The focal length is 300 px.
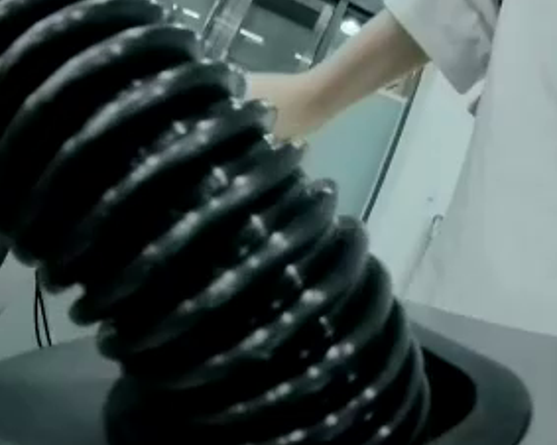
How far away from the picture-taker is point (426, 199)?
241.5 centimetres

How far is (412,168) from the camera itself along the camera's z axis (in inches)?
92.11

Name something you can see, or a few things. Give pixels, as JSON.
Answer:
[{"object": "hose", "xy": [178, 227]}]

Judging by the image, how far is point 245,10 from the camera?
84.97 inches

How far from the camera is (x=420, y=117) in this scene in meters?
2.23

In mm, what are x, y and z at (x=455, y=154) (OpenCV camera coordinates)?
(1569, -552, 2323)

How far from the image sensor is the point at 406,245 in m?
2.51

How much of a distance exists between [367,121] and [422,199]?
2.866 ft

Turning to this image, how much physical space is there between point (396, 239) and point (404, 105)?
126.3cm

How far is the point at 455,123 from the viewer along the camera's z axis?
225.3cm

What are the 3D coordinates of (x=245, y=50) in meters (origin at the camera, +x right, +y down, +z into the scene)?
(-0.315, -1.447, 2.262)

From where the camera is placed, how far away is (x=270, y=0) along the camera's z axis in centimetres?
215.2

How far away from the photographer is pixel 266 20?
2206mm
